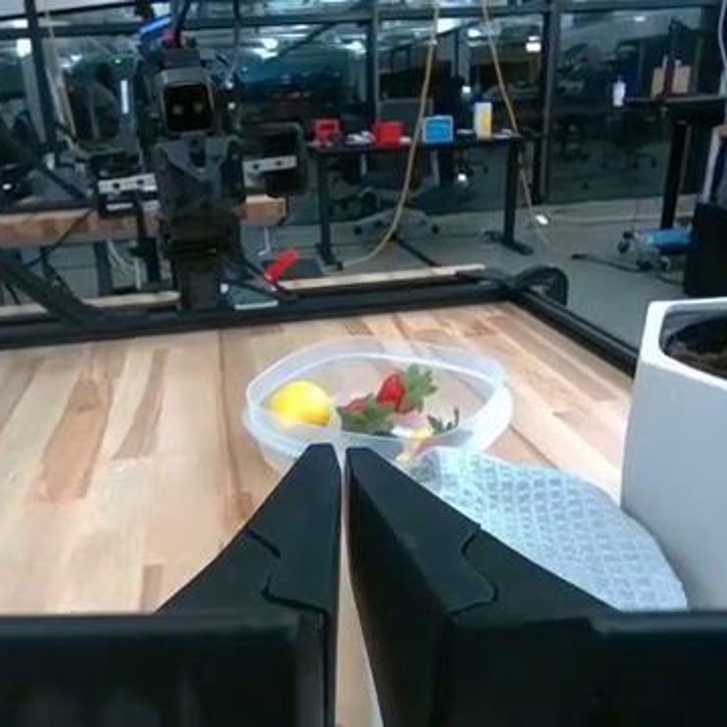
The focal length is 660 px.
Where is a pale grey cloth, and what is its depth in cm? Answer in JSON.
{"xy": [550, 515], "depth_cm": 28.9}
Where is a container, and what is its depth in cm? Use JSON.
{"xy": [344, 364], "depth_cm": 53.2}
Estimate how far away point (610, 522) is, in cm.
27.8
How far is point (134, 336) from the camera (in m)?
0.74
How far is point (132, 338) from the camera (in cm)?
72.9
